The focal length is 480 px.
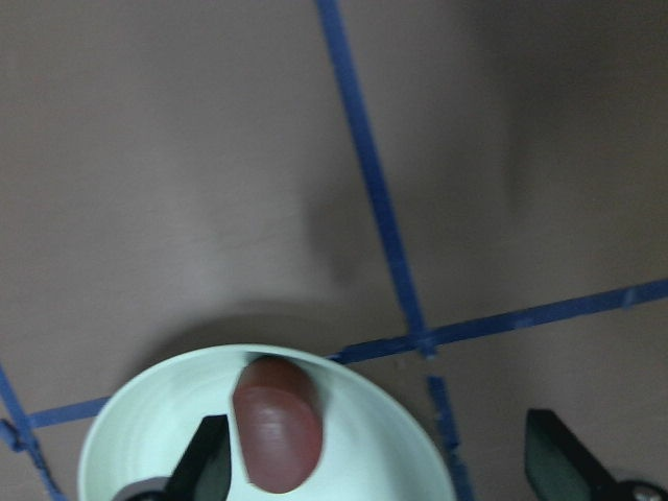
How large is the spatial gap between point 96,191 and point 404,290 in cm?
15.5

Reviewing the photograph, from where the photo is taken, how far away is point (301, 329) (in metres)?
0.241

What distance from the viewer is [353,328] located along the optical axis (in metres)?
0.238

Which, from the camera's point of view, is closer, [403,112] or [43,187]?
[403,112]

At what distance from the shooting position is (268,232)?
0.752 feet

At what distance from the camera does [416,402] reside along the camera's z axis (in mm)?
248

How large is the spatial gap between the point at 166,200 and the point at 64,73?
7.2 centimetres

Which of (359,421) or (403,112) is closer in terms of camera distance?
(403,112)

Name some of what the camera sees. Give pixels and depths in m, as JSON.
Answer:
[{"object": "brown bun", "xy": [277, 423], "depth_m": 0.215}]

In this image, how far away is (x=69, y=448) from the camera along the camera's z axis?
278 mm

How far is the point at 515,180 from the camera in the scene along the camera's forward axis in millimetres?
212

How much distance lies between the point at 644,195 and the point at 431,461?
0.517 feet

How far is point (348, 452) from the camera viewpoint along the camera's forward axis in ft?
0.835

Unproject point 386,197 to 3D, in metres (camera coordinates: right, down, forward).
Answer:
(0.022, -0.024, 0.221)

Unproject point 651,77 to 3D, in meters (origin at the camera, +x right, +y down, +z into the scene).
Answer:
(0.128, -0.070, 0.196)

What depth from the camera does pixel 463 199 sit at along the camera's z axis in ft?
0.711

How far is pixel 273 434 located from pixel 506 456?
4.91 inches

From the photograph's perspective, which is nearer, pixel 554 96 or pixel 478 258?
pixel 554 96
